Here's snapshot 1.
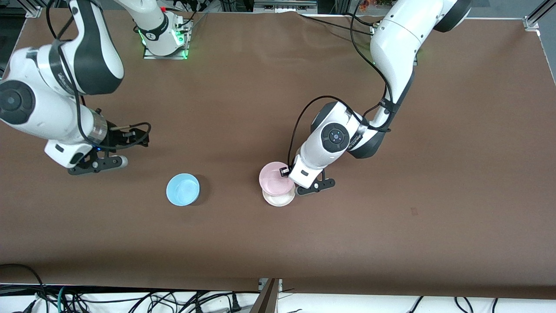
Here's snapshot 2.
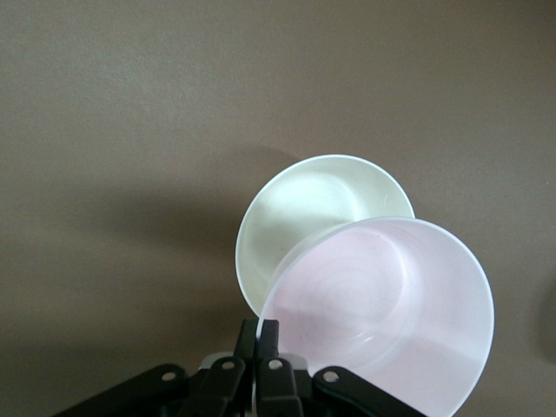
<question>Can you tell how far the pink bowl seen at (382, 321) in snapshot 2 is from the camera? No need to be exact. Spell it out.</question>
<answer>two hundred one millimetres</answer>
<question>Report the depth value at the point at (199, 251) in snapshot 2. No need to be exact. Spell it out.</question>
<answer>two hundred thirty-two millimetres</answer>
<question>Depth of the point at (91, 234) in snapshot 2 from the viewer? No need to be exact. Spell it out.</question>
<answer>two hundred thirteen millimetres</answer>
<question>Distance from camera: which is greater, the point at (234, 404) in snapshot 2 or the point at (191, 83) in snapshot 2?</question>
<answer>the point at (191, 83) in snapshot 2</answer>
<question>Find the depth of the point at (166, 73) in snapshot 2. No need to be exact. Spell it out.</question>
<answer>two hundred five millimetres</answer>
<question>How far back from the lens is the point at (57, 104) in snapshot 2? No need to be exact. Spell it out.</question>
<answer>one hundred ninety-four millimetres</answer>
